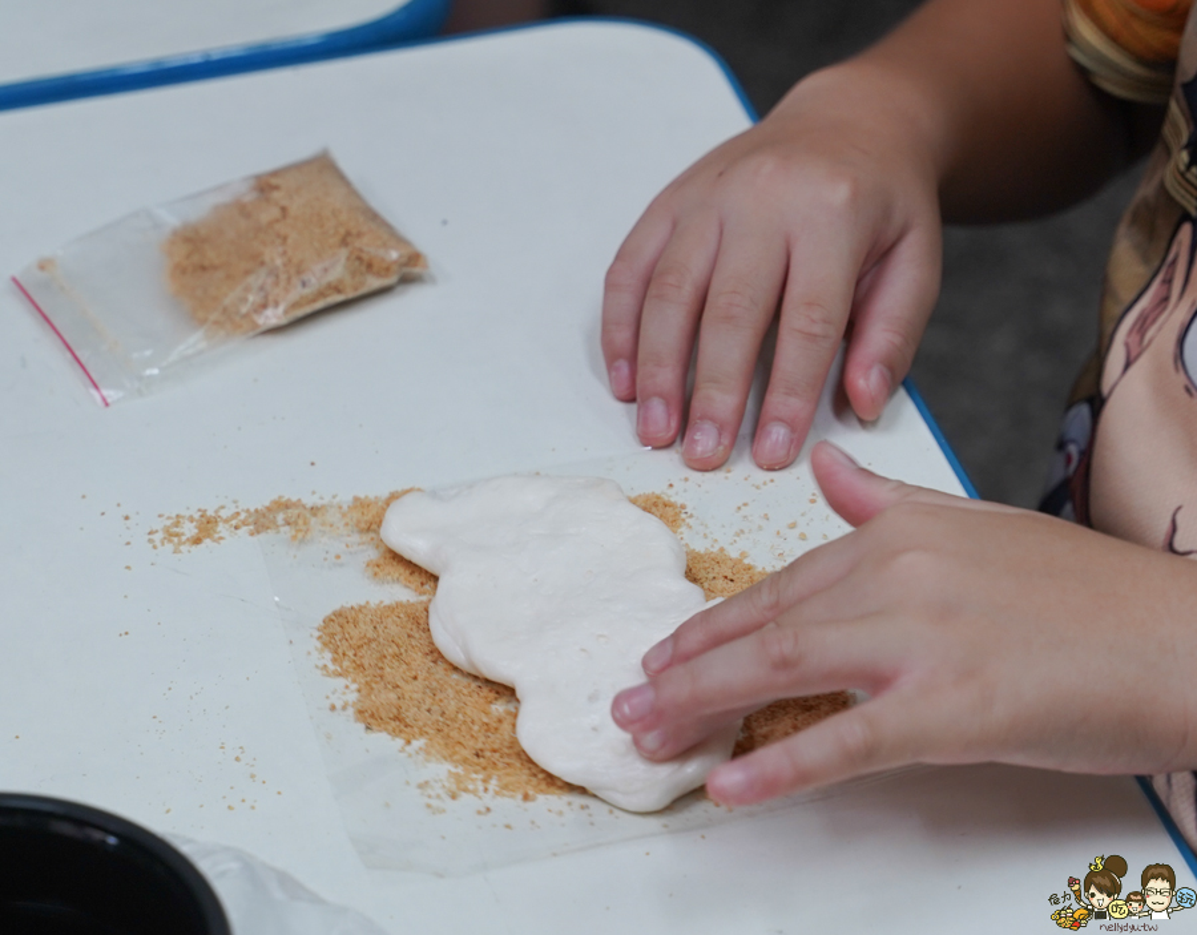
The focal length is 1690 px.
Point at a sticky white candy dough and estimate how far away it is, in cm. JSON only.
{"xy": [560, 616], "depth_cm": 47.2}
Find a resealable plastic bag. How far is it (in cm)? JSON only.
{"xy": [214, 273], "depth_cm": 57.7}
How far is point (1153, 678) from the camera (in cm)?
42.8
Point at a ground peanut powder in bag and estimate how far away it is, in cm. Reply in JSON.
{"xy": [285, 252], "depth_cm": 57.5}
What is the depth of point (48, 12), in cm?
69.3
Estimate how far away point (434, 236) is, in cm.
60.5
